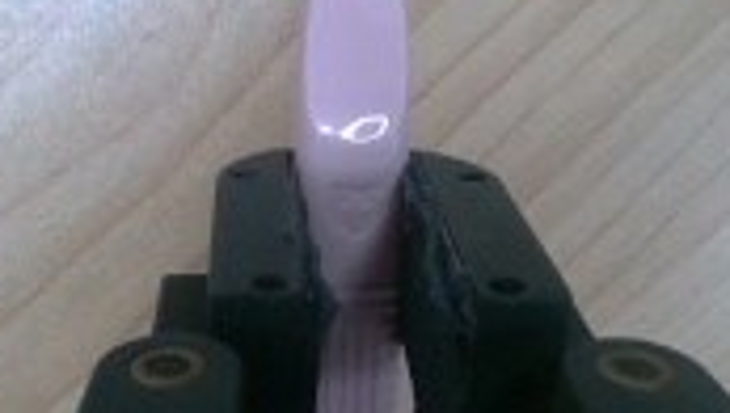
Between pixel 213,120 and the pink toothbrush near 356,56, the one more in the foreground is the pink toothbrush near 356,56.
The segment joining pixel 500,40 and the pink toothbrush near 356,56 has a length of 0.050 m.
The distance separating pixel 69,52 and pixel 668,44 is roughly 0.088 m.
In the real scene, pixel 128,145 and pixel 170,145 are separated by 0.006 m, point to point.
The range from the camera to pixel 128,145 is 0.130 m.
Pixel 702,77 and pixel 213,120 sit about 0.074 m from each other.
